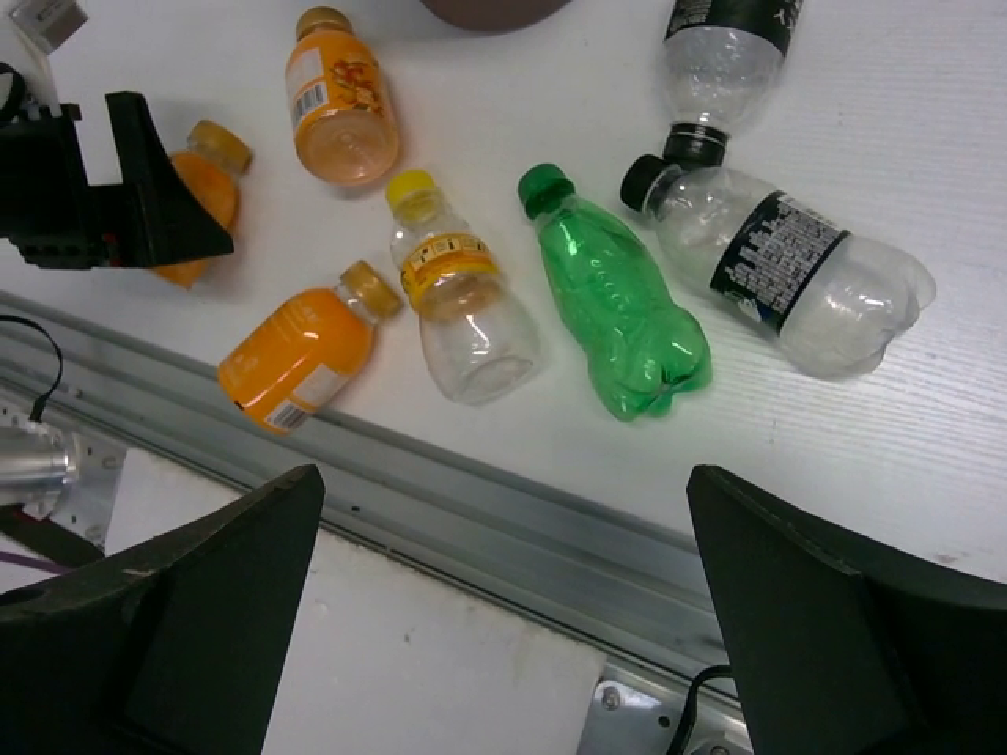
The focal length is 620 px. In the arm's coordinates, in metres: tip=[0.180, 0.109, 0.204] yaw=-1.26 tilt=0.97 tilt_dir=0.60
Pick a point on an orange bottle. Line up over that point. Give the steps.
Orange bottle: at (312, 345)
Where the gripper would land: (655, 445)
Offset right in the picture ≈ -0.193 m
Offset up in the picture ≈ 0.061 m
Picture right, in the arm's axes = (cos(yaw), sin(yaw)) = (cos(-1.26), sin(-1.26)) = (0.306, -0.952)
Picture up, in the arm's axes = (-sin(yaw), cos(yaw)) = (0.952, 0.306)
Move = offset right × picture right + offset up × picture up = -0.193 × (0.306, -0.952) + 0.061 × (0.952, 0.306) = (-0.001, 0.202) m
Goal = tip + move = (0.180, 0.109) + (-0.001, 0.202) = (0.179, 0.311) m
Distance to move = √((-0.001)² + 0.202²) = 0.202 m
Already lined up (within 0.02 m)? 0.202 ≥ 0.02, so no
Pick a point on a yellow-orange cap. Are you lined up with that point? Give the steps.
Yellow-orange cap: at (362, 276)
Where the gripper would land: (655, 445)
Offset right in the picture ≈ -0.171 m
Offset up in the picture ≈ 0.105 m
Picture right, in the arm's axes = (cos(yaw), sin(yaw)) = (cos(-1.26), sin(-1.26)) = (0.306, -0.952)
Picture up, in the arm's axes = (-sin(yaw), cos(yaw)) = (0.952, 0.306)
Move = offset right × picture right + offset up × picture up = -0.171 × (0.306, -0.952) + 0.105 × (0.952, 0.306) = (0.048, 0.195) m
Goal = tip + move = (0.180, 0.109) + (0.048, 0.195) = (0.228, 0.304) m
Distance to move = √(0.048² + 0.195²) = 0.201 m
Lined up (within 0.02 m)? 0.201 ≥ 0.02, so no
